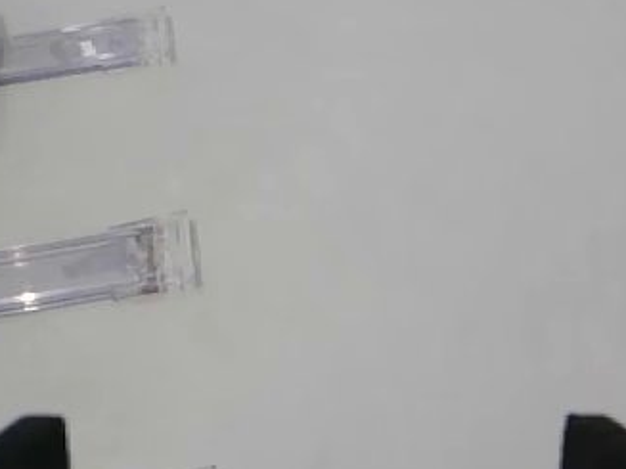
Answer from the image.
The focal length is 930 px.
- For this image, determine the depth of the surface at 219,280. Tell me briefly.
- 381 mm, roughly.
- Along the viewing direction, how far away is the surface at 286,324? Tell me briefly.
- 366 mm, roughly.
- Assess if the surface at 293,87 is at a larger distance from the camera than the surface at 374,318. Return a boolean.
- True
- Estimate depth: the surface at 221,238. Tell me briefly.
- That's 396 mm.
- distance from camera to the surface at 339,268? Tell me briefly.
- The depth is 383 mm.
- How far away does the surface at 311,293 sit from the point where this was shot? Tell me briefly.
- It's roughly 375 mm from the lens.
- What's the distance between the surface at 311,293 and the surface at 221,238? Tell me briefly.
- About 49 mm, straight-line.
